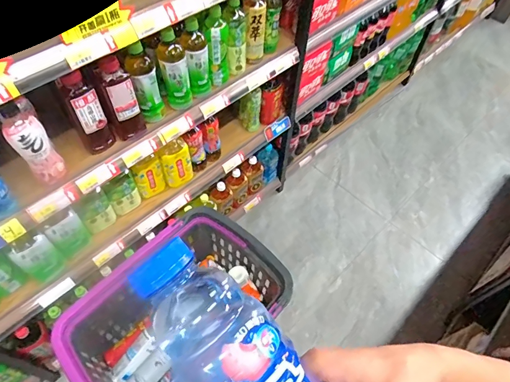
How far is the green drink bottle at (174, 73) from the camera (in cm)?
88.6
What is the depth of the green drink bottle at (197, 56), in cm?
91.0
